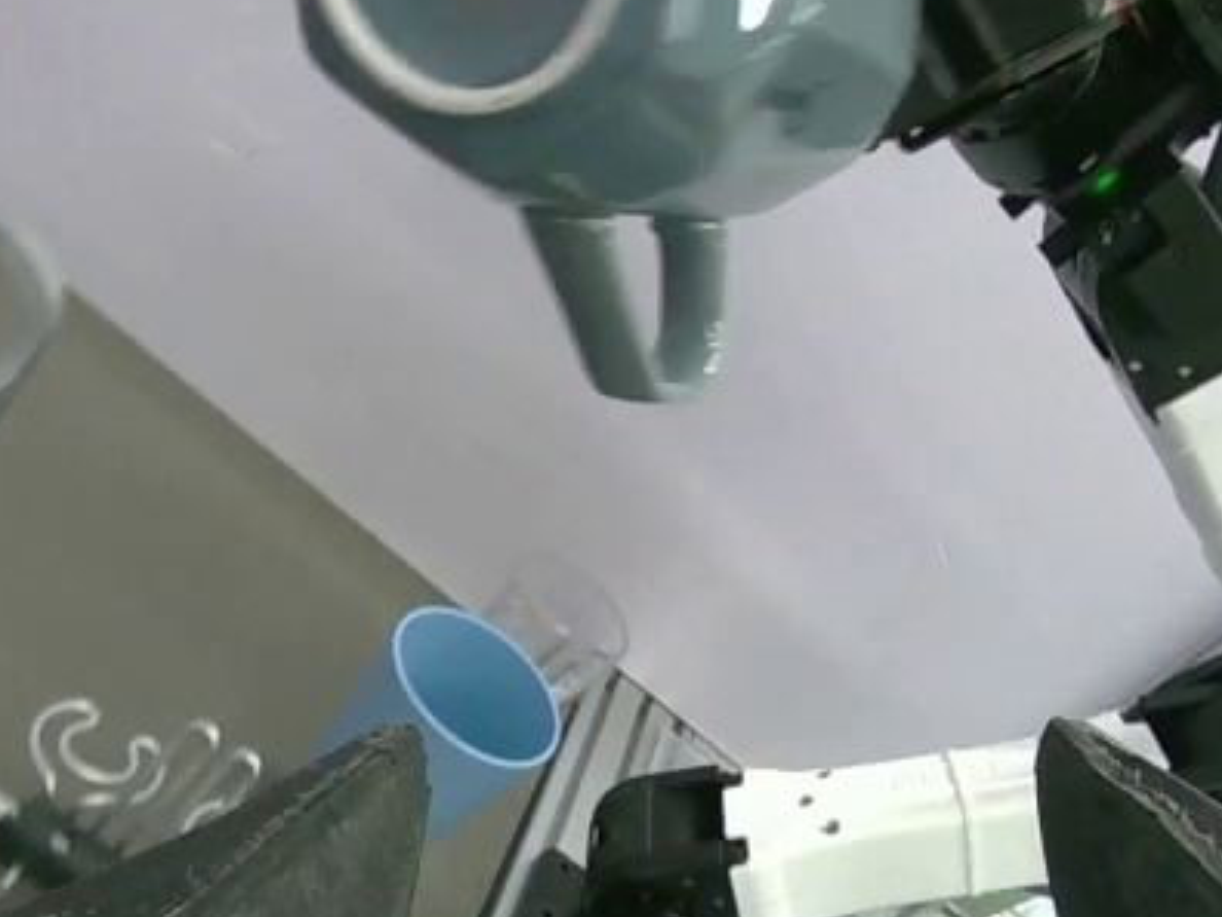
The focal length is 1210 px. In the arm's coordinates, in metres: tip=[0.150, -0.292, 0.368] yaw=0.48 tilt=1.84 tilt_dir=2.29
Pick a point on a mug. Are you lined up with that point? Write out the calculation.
Mug: pixel (665, 38)
Spot straight below the gripper: below the image
Error right in the image: about -0.055 m
Error up in the image: about 0.065 m
Image right, in the arm's axes = (cos(yaw), sin(yaw)) = (cos(0.48), sin(0.48)) = (0.887, 0.462)
Image up, in the arm's axes = (-sin(yaw), cos(yaw)) = (-0.462, 0.887)
Move = error right * image right + error up * image up = -0.055 * (0.887, 0.462) + 0.065 * (-0.462, 0.887) = (-0.079, 0.032) m
Goal = tip + move = (0.150, -0.292) + (-0.079, 0.032) = (0.071, -0.260) m
Distance to move = sqrt((-0.079)^2 + 0.032^2) = 0.085 m
Lined up (within 0.02 m)? 0.085 >= 0.02, so no
